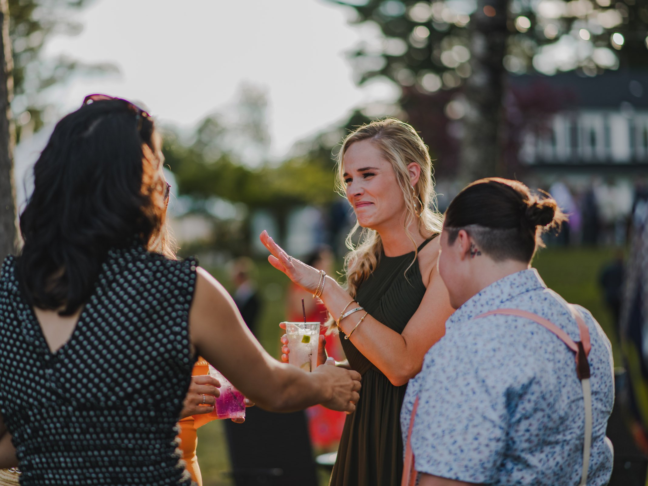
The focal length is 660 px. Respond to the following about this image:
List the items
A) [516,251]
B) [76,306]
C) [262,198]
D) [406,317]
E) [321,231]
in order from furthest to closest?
[262,198] > [321,231] > [406,317] > [516,251] > [76,306]

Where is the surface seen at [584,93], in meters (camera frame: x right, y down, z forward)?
(17.10, -9.84, 43.79)

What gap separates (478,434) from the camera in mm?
1721

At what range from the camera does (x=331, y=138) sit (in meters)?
39.7

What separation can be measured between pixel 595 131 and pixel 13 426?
47036mm

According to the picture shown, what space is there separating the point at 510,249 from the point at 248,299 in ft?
27.8

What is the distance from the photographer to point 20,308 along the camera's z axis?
1.71m

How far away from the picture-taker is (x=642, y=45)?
24.1 ft

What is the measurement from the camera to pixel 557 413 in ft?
5.98

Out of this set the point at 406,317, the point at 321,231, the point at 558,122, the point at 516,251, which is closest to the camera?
the point at 516,251

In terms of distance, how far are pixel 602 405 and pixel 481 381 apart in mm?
506

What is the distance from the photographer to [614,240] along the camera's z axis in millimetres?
23254

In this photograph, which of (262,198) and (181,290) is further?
(262,198)

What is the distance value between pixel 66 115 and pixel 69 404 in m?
0.75

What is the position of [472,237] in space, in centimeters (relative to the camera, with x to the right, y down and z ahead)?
(45, -2, 202)

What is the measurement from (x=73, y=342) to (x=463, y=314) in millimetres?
1119

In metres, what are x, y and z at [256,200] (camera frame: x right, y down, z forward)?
(-2.89, -1.82, 28.42)

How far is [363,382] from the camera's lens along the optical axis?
2838mm

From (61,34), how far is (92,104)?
454 inches

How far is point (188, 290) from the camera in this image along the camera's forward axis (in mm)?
1685

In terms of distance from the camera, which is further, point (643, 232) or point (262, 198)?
point (262, 198)

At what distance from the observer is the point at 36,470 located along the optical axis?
1.73 metres

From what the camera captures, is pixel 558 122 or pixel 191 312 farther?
pixel 558 122
